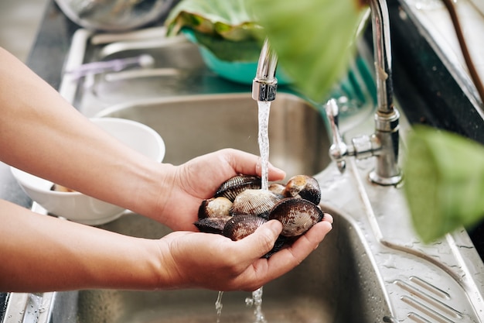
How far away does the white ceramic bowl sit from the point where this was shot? 90.0 centimeters
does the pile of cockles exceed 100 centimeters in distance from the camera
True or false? false
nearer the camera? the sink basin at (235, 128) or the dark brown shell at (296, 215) the dark brown shell
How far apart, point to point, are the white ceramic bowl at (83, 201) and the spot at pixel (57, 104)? 10.9 centimeters
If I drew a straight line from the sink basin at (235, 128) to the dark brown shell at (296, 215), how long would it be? 36.6 centimeters
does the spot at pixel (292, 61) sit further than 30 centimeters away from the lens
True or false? true
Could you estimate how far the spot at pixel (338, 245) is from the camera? 93.5 centimeters
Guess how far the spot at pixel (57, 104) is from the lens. 89.0 centimeters
